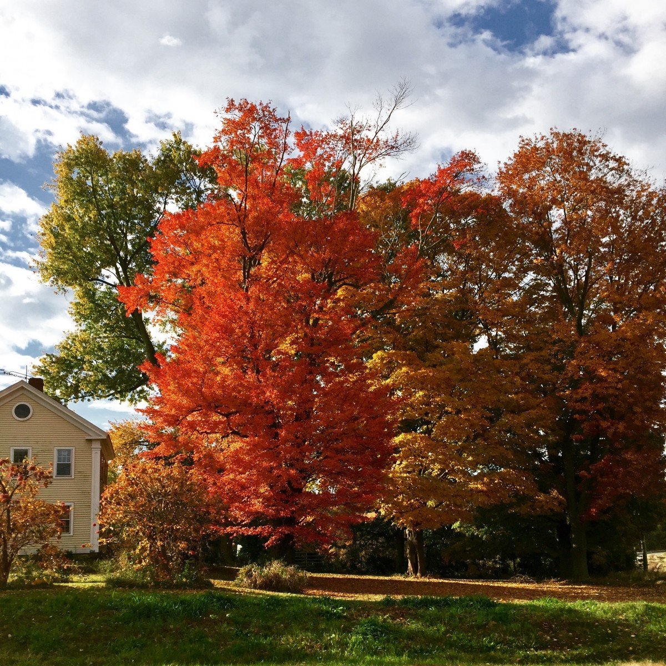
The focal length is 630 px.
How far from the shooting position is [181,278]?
21.6 meters

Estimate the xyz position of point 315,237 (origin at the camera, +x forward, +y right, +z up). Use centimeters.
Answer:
(2027, -56, 307)

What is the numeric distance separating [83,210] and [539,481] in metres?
24.3

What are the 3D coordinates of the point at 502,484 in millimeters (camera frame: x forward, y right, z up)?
(23594, 6329, -5666)

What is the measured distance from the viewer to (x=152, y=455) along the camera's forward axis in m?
20.9

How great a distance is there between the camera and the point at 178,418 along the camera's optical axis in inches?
697

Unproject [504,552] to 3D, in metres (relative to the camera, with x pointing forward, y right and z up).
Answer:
(28.77, 7.79, -9.99)

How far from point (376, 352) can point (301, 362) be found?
5.94 metres

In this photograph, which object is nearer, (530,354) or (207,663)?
(207,663)

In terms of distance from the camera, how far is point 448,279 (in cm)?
2559

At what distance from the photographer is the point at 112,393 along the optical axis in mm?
32188

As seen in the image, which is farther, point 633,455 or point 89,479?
point 89,479

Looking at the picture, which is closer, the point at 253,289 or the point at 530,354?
the point at 253,289

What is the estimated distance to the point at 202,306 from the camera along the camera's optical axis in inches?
787

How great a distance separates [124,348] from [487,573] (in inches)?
841

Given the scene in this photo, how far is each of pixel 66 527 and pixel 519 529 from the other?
19908mm

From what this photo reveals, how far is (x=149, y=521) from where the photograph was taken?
57.0 ft

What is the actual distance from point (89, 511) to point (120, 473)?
11.2 meters

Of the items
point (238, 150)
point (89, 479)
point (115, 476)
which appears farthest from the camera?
point (115, 476)

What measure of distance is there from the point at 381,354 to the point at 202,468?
7.75 metres

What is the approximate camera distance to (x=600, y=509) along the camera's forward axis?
24.2 metres

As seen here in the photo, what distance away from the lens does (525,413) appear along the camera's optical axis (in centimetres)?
2314

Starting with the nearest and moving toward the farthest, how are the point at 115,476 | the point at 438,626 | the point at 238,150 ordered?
the point at 438,626 < the point at 238,150 < the point at 115,476
